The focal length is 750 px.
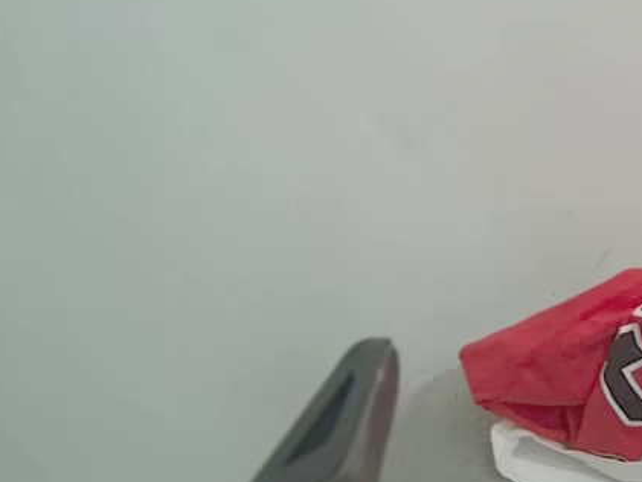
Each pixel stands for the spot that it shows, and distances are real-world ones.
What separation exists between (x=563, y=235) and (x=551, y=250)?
0.016 metres

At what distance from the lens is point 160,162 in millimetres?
574

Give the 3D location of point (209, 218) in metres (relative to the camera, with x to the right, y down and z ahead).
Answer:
(-0.077, -0.015, 0.586)

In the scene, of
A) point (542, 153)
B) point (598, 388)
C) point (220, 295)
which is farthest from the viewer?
point (220, 295)

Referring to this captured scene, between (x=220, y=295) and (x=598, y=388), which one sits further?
(x=220, y=295)

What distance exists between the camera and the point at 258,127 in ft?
1.823

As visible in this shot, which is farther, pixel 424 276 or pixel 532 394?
pixel 424 276

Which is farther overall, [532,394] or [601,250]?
[601,250]

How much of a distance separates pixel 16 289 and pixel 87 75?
174mm

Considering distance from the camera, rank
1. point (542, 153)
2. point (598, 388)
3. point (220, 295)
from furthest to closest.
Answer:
1. point (220, 295)
2. point (542, 153)
3. point (598, 388)

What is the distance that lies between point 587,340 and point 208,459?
0.451 meters

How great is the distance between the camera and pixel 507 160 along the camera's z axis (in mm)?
541

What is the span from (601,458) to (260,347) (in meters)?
0.360

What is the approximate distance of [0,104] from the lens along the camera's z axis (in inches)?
22.50

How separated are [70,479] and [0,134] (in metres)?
0.295

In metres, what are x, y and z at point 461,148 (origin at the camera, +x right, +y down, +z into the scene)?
(0.098, -0.068, 0.542)

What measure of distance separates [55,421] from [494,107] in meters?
0.434

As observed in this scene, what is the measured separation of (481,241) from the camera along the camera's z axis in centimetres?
56.6

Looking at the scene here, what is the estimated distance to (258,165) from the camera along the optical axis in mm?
566

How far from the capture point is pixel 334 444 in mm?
88

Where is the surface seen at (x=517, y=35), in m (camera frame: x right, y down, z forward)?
(0.131, -0.142, 0.507)

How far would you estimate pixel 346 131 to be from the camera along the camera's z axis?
0.548 metres

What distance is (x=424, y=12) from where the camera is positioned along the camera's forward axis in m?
0.510
